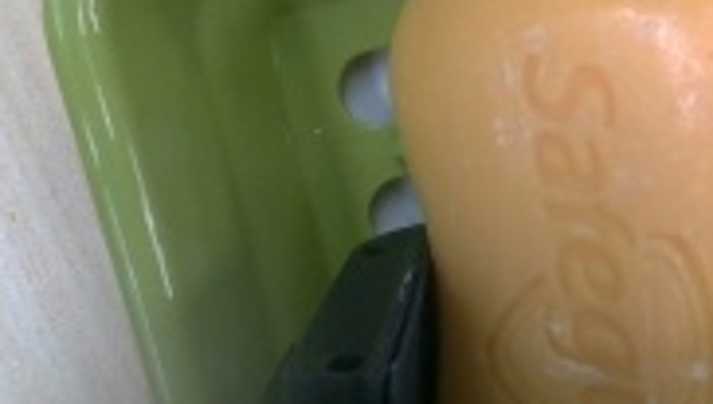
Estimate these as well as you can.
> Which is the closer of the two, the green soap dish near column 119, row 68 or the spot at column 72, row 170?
The green soap dish near column 119, row 68.
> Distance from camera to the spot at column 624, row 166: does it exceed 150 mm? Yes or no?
No.
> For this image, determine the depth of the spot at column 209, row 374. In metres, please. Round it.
0.10 m.
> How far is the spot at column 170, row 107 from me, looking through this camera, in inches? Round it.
4 in.
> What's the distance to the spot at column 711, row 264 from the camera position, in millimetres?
73 mm.
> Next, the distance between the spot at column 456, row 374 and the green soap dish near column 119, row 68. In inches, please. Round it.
2 in.
